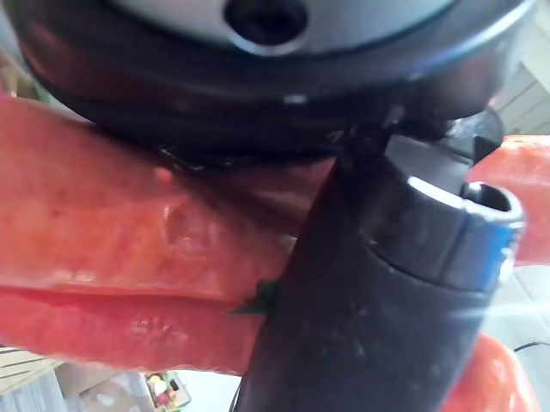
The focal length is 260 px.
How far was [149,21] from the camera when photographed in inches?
1.68

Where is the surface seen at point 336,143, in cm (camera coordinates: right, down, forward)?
(1.2, -1.8, 6.0)

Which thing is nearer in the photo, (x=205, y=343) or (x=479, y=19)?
(x=479, y=19)

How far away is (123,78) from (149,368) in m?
0.070

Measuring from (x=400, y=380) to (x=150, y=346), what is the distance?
0.201ft

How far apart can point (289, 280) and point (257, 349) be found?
2.1 centimetres

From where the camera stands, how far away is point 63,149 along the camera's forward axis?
57 mm

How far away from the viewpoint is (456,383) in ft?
0.203

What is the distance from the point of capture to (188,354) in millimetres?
68

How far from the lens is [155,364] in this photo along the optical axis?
0.224 feet

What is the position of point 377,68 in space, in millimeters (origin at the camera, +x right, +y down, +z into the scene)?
(17, -28, 47)

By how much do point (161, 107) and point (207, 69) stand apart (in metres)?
0.013

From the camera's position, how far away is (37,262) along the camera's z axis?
0.056 m

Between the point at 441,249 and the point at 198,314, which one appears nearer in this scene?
the point at 441,249

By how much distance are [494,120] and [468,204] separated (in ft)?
0.110

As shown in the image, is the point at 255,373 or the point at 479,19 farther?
the point at 255,373

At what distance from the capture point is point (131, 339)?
6.7cm

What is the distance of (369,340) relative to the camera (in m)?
0.052

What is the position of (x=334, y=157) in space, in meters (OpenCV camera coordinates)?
(0.012, -0.015, 0.063)

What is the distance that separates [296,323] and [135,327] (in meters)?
0.043

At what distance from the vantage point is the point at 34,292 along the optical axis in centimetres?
6.3
